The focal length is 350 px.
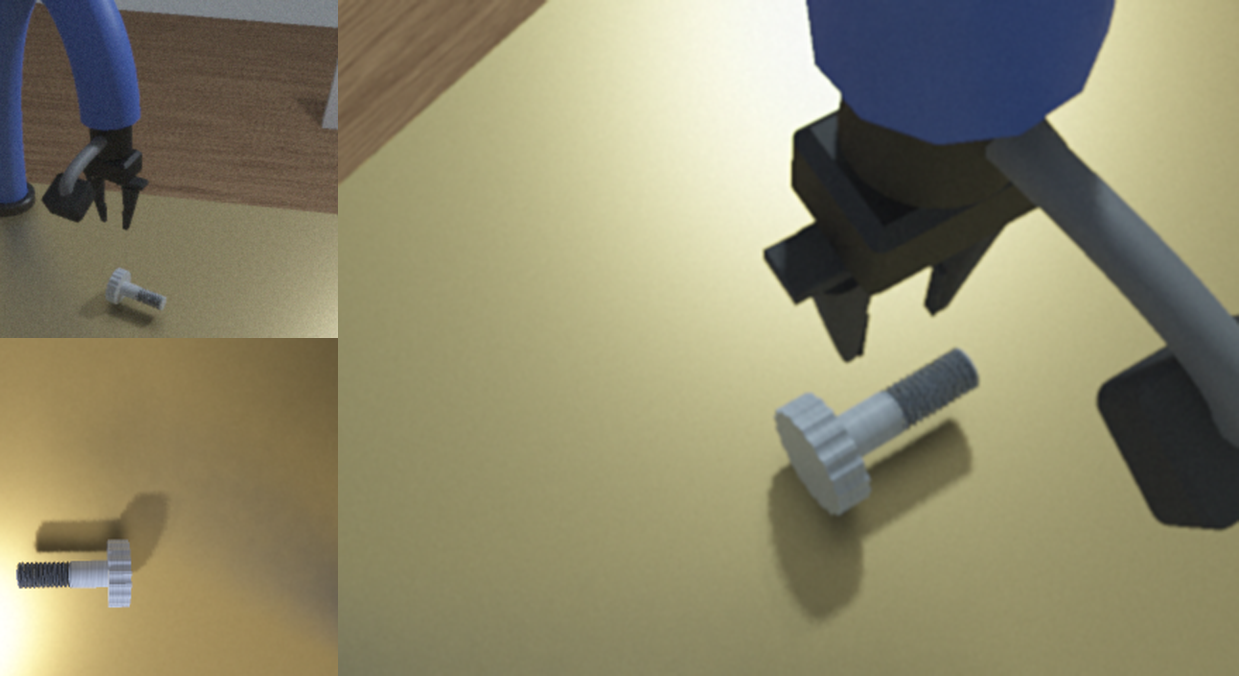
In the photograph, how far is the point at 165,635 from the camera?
0.294 meters

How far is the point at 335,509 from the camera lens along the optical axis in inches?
11.38

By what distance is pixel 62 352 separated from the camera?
22.3 cm

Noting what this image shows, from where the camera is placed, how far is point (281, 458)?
0.886 feet

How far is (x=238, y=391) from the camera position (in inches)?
9.92
